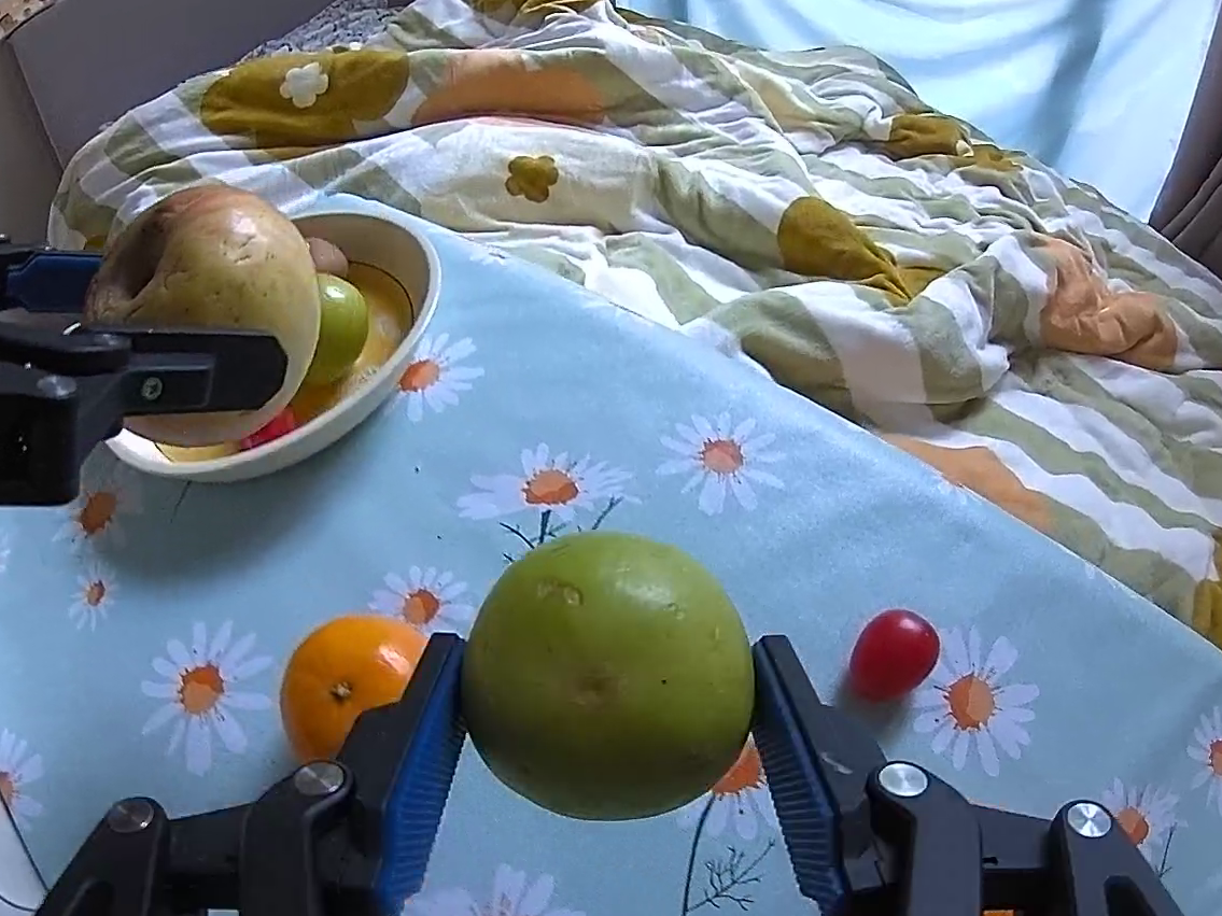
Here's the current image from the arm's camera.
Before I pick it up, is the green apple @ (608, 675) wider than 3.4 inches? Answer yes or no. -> no
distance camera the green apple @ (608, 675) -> From the lens, the green apple @ (608, 675) is about 3.6 inches away.
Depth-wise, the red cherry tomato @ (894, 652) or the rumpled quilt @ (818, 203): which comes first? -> Of the red cherry tomato @ (894, 652) and the rumpled quilt @ (818, 203), the camera is closer to the red cherry tomato.
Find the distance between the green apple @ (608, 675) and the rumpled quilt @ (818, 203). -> In the real scene, the green apple @ (608, 675) and the rumpled quilt @ (818, 203) are separated by 26.7 inches, point to point.
